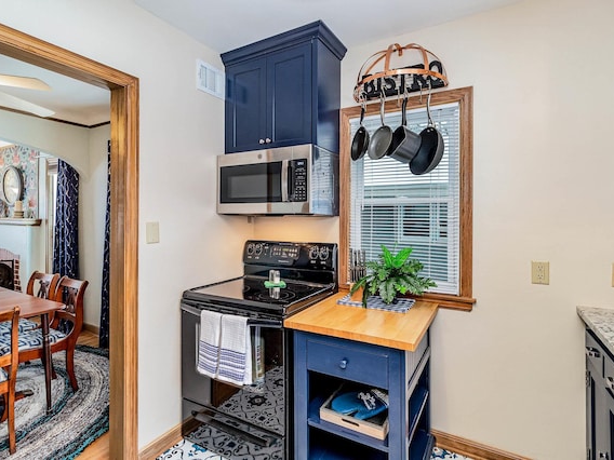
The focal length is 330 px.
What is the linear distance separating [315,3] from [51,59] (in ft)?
4.14

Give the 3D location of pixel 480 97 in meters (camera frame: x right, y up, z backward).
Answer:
(0.95, 0.73, -1.83)

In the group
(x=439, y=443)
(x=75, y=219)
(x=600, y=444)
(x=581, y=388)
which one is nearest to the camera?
(x=600, y=444)

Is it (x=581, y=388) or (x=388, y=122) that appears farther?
(x=388, y=122)

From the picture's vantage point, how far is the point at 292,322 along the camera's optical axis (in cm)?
160

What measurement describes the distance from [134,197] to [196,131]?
62 centimetres

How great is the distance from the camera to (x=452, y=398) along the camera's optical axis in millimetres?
1916

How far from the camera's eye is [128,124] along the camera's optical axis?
173cm

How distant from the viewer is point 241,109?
228cm

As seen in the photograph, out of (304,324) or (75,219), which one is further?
(75,219)

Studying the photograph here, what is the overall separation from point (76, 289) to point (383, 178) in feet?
8.10

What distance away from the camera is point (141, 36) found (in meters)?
1.78

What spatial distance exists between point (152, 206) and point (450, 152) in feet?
5.65

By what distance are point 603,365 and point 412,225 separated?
3.53ft

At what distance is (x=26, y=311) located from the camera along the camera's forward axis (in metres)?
2.18

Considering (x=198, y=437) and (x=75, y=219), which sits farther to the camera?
(x=75, y=219)

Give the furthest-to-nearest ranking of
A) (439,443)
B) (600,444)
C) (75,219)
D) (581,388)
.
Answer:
(75,219) → (439,443) → (581,388) → (600,444)

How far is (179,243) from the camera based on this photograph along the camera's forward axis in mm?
2032

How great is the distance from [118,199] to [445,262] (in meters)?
1.85

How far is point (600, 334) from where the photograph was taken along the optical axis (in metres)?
1.29

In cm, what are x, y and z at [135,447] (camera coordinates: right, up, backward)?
(-91, -116, -178)

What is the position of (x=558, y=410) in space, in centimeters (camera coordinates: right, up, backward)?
(126, -91, -167)

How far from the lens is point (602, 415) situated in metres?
1.32
